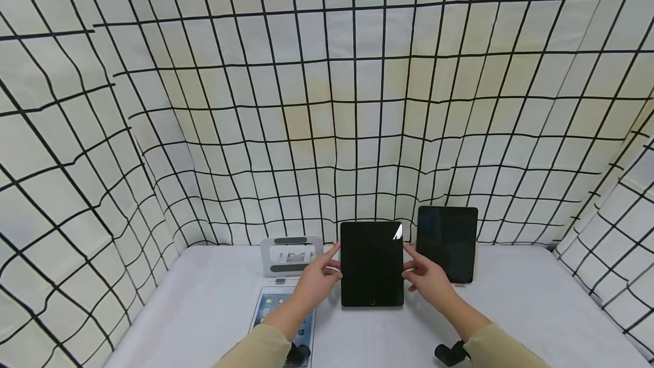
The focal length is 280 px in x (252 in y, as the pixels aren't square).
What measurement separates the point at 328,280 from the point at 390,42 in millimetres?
511

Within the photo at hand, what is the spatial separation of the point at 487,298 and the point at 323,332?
0.37m

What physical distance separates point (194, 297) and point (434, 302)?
0.51 metres

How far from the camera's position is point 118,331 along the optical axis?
0.54m

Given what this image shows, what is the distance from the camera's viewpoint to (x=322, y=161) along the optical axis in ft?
2.13

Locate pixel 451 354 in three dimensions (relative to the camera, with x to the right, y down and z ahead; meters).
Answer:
(0.214, 0.324, 0.465)

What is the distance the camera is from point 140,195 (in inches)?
22.54

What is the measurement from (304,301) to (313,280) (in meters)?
0.05

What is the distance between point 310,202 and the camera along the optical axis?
0.72 m

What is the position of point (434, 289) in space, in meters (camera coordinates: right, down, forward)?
(0.198, 0.216, 0.500)

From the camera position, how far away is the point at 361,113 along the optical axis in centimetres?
56.9

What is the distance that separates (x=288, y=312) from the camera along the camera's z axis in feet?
1.52

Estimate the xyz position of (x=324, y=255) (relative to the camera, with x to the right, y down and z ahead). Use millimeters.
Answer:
(-4, 163, 563)

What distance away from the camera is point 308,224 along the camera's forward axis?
0.75 m

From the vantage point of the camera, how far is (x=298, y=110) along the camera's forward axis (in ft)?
1.88

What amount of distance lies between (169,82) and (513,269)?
2.936 feet

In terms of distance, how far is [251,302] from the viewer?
0.62 metres

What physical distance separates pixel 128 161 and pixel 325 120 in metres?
0.39
